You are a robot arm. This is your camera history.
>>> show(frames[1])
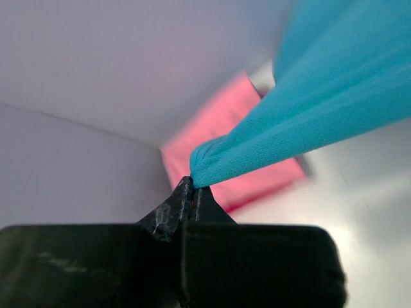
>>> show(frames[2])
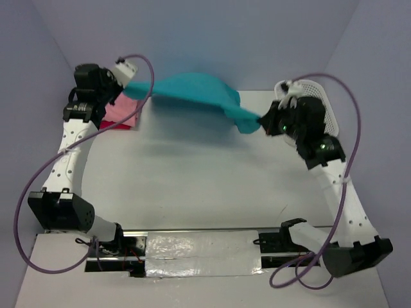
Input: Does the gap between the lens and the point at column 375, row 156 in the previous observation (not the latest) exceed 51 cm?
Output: no
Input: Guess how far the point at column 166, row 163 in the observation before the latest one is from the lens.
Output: 48.7 cm
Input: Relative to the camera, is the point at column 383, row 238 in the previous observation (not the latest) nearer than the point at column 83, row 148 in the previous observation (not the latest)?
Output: yes
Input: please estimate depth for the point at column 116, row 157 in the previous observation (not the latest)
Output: 53.7 cm
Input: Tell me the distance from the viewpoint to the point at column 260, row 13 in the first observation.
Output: 41.7 cm
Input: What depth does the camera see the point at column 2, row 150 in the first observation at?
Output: 36.9 cm
